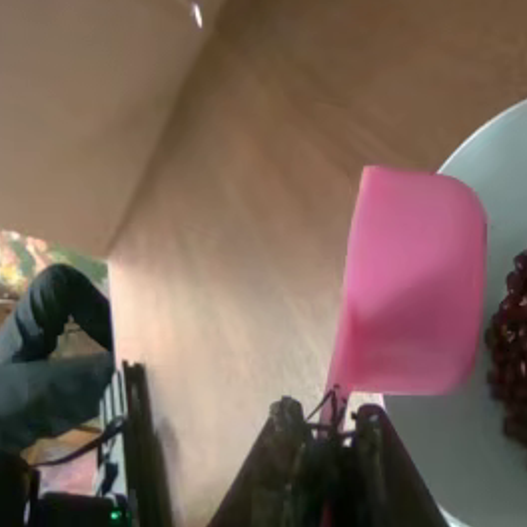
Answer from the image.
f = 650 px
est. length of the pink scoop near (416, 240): 4.0 cm
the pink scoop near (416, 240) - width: 2.5 cm
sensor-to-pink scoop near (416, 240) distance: 11.8 cm
